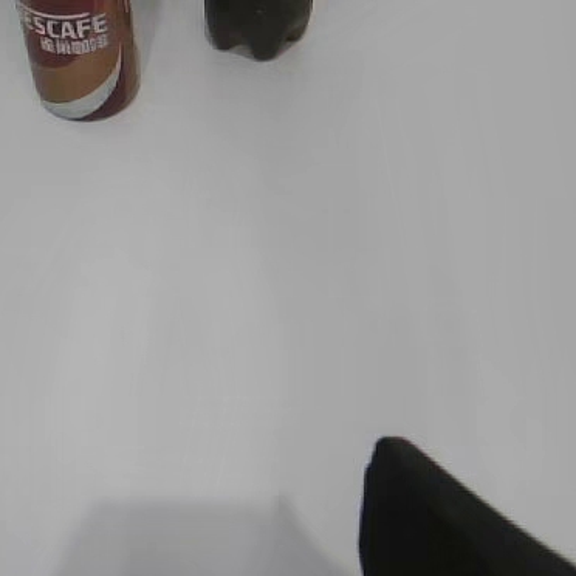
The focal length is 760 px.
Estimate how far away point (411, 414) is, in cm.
28.3
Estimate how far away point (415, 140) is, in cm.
36.6
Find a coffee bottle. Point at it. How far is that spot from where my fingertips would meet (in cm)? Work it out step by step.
Where the fingertips would meet: pixel (175, 502), depth ≈ 12.1 cm
Coffee bottle: pixel (81, 39), depth ≈ 34.5 cm
Forward = object depth − fingertip depth = 34.5 − 12.1 = 22.4 cm
Right of the fingertips ≈ -4.5 cm
Down from the fingertips ≈ -16.3 cm
Total distance = √(forward² + right² + down²) = √(22.4² + (-4.5)² + (-16.3)²) = 28.1 cm
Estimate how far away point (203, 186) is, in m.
0.35
